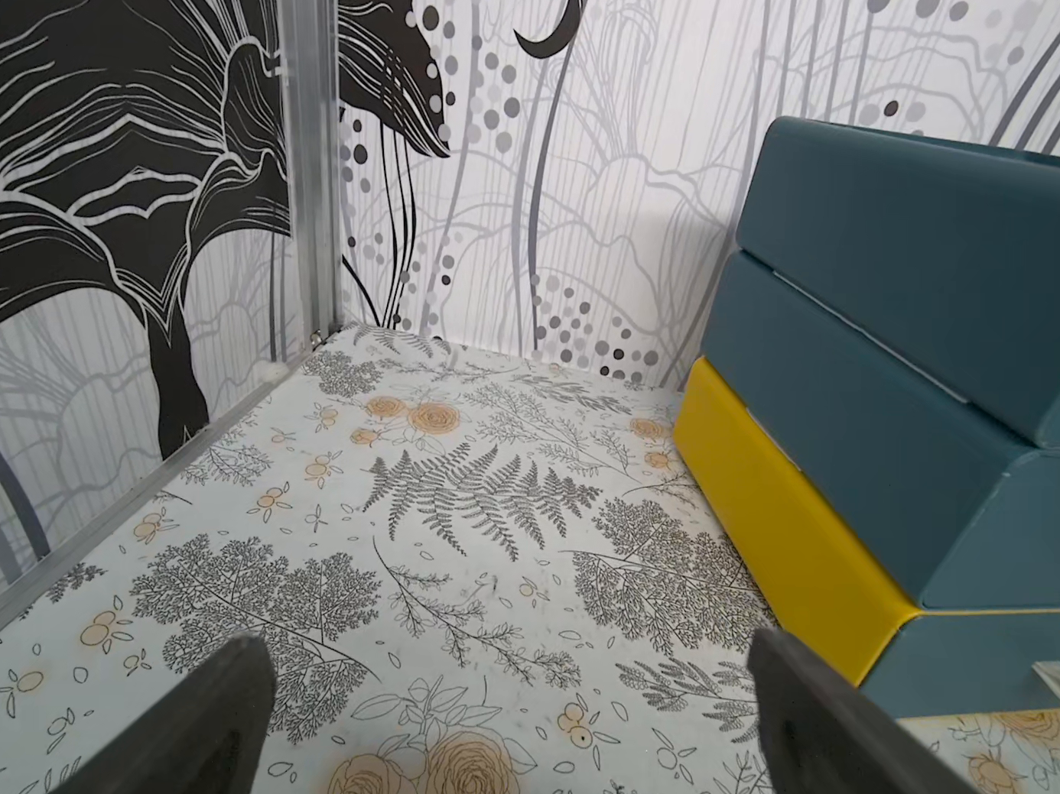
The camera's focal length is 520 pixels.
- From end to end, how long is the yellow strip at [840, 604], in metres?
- It measures roughly 0.187 metres.
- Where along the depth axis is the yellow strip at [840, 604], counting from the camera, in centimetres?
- Depth: 23.2 centimetres.
